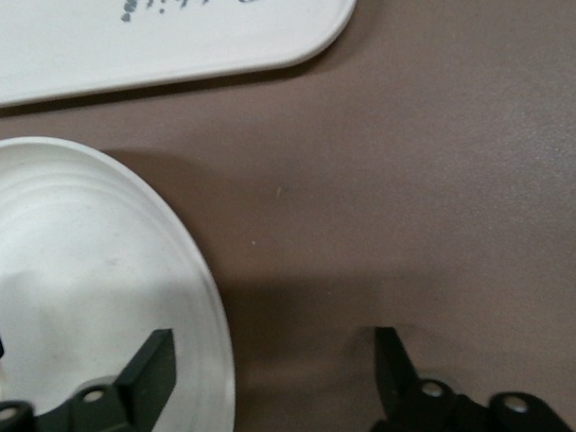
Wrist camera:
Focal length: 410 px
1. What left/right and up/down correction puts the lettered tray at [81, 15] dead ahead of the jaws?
Left 9.9 cm, up 14.3 cm.
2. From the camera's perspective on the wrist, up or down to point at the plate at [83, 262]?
Up.
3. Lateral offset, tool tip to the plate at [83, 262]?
Left 9.0 cm.
